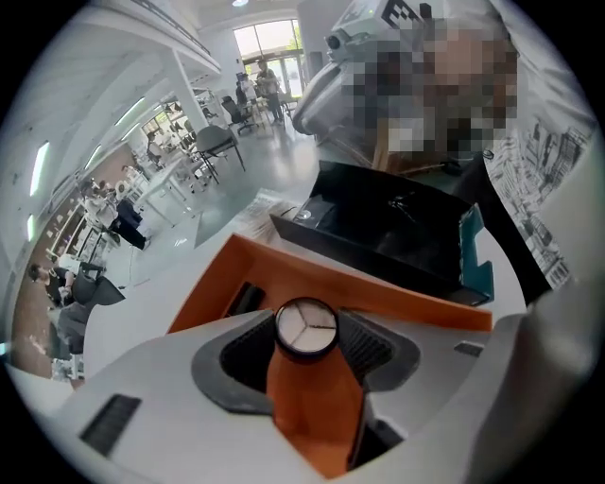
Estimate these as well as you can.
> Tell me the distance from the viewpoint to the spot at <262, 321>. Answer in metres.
0.072
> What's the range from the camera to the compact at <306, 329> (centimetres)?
8.4
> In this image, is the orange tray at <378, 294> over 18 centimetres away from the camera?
no
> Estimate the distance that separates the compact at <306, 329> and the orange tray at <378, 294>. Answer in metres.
0.059
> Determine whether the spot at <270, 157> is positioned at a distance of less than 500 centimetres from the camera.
yes
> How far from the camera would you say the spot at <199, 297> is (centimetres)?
10.0
